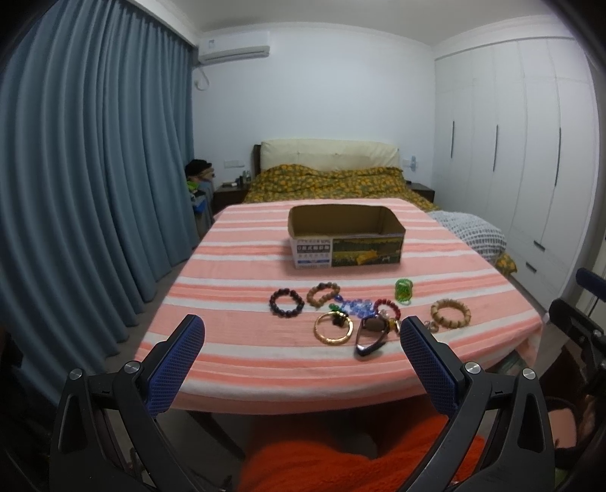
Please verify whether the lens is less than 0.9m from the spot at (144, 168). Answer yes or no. no
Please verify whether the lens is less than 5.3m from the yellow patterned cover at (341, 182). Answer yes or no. yes
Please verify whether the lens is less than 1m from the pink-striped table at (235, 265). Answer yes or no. yes
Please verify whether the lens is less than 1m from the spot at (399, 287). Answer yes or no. yes
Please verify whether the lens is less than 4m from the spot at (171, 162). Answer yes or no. yes
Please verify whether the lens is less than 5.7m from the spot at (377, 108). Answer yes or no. yes
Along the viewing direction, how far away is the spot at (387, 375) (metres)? Looks like 0.3m.
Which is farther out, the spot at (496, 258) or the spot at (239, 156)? The spot at (239, 156) is further.
